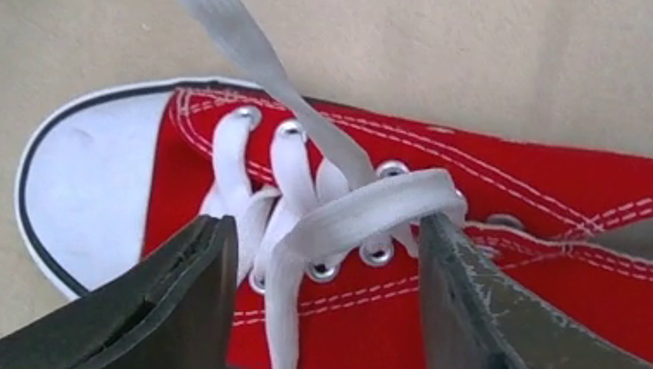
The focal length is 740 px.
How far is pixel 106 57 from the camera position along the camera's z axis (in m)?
0.274

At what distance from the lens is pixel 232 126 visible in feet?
0.672

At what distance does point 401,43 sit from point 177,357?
0.549ft

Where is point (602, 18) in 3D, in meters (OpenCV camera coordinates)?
(0.092, -0.055, 0.238)

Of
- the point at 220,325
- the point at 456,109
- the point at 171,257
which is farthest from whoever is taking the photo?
the point at 456,109

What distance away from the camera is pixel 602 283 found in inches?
7.49

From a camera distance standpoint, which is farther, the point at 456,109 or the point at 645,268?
the point at 456,109

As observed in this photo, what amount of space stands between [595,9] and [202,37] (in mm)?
137

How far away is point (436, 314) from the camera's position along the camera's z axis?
128 mm

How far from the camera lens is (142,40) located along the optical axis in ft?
0.894

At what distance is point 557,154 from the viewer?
0.180m

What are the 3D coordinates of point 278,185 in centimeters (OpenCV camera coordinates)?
(-1.2, 0.0, 20.2)

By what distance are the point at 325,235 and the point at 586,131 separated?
9.8 cm

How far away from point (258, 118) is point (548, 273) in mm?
88

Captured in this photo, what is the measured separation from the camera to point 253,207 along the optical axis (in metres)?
0.204

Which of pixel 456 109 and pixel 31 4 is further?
pixel 31 4

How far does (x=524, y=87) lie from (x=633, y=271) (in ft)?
0.247

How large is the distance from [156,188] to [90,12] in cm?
10.3

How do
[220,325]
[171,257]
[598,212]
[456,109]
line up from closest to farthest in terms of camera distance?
1. [171,257]
2. [220,325]
3. [598,212]
4. [456,109]

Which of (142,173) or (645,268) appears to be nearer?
(645,268)

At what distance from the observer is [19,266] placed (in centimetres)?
26.7

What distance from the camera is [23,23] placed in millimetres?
285

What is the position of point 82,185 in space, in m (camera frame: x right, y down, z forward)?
(-0.069, 0.000, 0.216)
